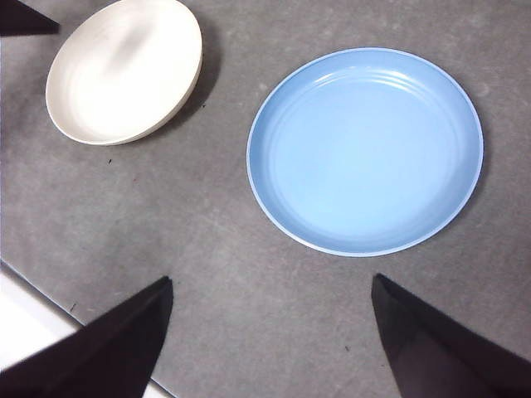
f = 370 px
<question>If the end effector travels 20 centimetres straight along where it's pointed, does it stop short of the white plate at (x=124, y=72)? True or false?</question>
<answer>True</answer>
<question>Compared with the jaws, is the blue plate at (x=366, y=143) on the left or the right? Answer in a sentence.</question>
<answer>With the gripper as reference, the blue plate at (x=366, y=143) sits to the right.</answer>
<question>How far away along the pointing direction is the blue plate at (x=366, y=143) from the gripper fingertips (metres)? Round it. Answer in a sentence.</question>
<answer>The approach-axis offset between the TCP and the blue plate at (x=366, y=143) is 0.24 metres.</answer>
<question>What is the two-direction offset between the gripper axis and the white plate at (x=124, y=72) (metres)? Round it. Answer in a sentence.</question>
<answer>Aligning the claw with the white plate at (x=124, y=72) in the gripper's own frame takes 0.18 metres left and 0.05 metres up.</answer>
